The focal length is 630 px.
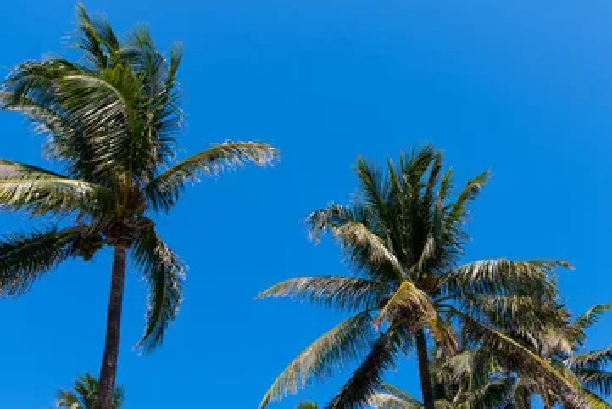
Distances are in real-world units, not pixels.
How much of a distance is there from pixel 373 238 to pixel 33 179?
665 centimetres

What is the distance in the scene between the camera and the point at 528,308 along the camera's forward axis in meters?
13.1

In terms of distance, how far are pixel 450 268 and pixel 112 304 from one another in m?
7.51

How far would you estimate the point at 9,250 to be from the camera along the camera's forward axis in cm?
1120

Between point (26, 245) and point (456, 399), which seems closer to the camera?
point (26, 245)

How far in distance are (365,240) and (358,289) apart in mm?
1449

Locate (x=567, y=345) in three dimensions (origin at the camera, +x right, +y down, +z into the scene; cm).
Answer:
(610, 328, 1407)

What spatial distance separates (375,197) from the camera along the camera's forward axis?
15280 millimetres

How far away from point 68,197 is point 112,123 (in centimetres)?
151

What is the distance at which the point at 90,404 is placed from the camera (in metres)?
23.7

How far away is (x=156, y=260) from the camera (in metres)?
12.9

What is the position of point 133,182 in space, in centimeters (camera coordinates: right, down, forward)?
(-309, -38, 1158)

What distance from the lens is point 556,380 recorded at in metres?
12.2

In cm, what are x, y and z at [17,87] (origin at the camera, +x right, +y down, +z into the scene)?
(-544, -219, 1249)

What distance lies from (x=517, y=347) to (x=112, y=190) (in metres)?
8.56

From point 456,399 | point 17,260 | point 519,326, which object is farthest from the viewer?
point 456,399

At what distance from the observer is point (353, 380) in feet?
46.0

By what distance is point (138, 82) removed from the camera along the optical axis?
39.5 ft

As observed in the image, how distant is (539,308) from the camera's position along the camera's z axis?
13202mm

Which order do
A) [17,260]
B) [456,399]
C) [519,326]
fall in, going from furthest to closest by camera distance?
[456,399], [519,326], [17,260]

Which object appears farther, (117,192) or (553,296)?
(553,296)

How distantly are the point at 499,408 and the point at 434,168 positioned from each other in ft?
25.6

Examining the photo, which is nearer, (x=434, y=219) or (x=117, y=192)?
(x=117, y=192)
